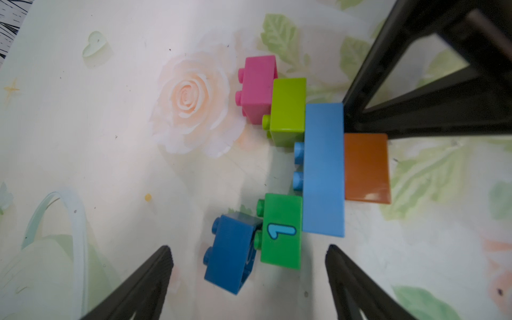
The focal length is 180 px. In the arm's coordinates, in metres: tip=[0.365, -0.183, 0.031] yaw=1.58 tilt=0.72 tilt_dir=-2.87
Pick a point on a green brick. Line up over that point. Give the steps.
Green brick: at (280, 209)
Spot straight below the gripper: (250, 256)
Gap right in the picture ~ 0.016 m
Gap up in the picture ~ 0.023 m
Picture right, in the arm's axes = (cos(yaw), sin(yaw)) = (cos(1.58), sin(1.58)) = (-0.009, 1.000)
Picture up, in the arm's axes = (-sin(yaw), cos(yaw)) = (-1.000, -0.009)
Move = gap right * picture right + gap up * picture up = 0.016 * (-0.009, 1.000) + 0.023 * (-1.000, -0.009) = (-0.023, 0.016) m
Target = tip + move = (0.365, -0.183) + (-0.023, 0.016) = (0.342, -0.167) m
Distance to move = sqrt((-0.023)**2 + 0.016**2) = 0.028 m
Lined up to begin with (within 0.02 m)? 0.028 >= 0.02, so no
